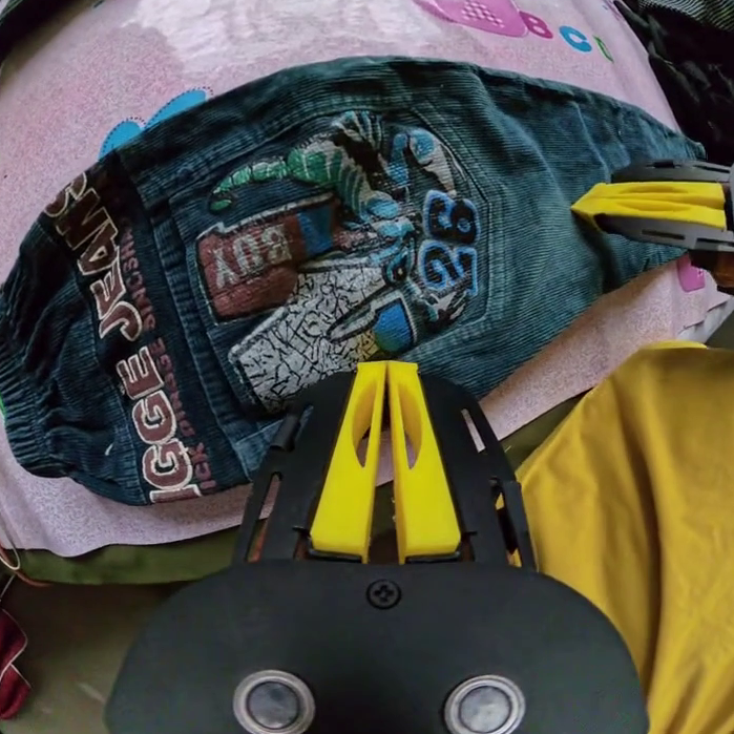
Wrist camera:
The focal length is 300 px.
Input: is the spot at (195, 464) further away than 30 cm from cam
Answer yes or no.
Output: no
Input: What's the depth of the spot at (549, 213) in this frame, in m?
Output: 0.171 m
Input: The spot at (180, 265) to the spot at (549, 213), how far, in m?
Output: 0.239 m
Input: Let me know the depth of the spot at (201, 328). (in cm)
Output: 14.0 cm
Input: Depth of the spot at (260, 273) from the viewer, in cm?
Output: 13.9 cm
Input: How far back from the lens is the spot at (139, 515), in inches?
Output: 7.2 in
